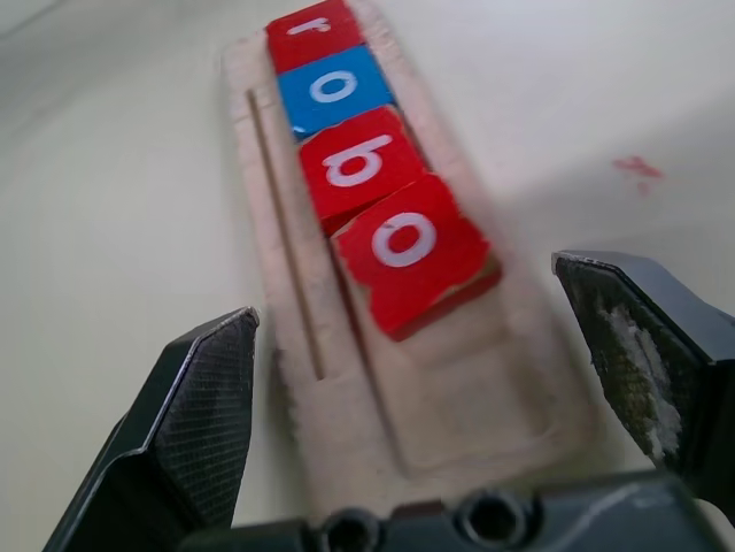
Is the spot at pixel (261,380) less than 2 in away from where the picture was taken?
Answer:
no
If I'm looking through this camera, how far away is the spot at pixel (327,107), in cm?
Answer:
I'd estimate 13.2 cm.
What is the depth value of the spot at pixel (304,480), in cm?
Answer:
It's about 9.6 cm away.
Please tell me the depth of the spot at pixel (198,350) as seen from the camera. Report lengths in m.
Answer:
Its depth is about 0.075 m.
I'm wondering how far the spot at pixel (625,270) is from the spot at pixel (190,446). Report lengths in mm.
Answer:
Roughly 74 mm.
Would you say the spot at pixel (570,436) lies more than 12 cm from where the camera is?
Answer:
no
